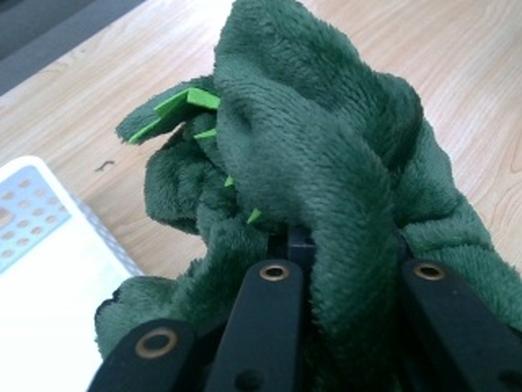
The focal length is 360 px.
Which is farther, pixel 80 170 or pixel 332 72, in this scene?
pixel 80 170

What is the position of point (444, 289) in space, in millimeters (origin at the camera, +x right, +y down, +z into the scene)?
(35, 18, 64)

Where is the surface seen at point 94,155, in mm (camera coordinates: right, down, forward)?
(-166, -40, 370)

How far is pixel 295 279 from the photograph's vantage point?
0.071 meters

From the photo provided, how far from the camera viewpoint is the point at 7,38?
56.76 inches

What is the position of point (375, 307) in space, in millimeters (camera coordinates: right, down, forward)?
(23, 23, 69)

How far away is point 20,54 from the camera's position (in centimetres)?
139.2

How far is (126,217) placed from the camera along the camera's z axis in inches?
13.15

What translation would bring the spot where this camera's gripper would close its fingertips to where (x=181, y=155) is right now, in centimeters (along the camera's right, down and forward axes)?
(-4.9, -2.2, 1.7)

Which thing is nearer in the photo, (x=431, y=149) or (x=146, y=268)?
(x=431, y=149)

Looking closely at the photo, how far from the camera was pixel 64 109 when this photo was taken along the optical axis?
0.403m

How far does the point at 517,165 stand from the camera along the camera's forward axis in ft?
0.965

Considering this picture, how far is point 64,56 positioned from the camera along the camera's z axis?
1.441ft

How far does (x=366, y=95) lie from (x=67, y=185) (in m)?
0.351

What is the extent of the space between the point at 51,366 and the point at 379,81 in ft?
1.054

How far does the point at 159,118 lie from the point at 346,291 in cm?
8.3

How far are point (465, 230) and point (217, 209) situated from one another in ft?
0.230

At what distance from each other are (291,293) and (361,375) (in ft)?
0.079

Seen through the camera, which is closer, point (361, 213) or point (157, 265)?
point (361, 213)

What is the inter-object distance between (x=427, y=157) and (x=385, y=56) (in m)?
0.321

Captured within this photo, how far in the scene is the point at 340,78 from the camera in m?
0.078

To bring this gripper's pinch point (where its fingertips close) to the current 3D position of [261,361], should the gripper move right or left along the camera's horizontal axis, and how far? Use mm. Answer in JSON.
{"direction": "left", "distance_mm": 21}

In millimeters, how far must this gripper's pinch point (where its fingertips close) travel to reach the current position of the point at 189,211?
47

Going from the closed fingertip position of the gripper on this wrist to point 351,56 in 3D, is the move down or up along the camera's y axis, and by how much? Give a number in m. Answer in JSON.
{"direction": "up", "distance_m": 0.039}

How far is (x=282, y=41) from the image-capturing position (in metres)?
0.079

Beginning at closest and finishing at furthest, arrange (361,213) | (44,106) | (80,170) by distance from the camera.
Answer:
(361,213), (80,170), (44,106)

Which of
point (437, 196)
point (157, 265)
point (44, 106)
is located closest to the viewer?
point (437, 196)
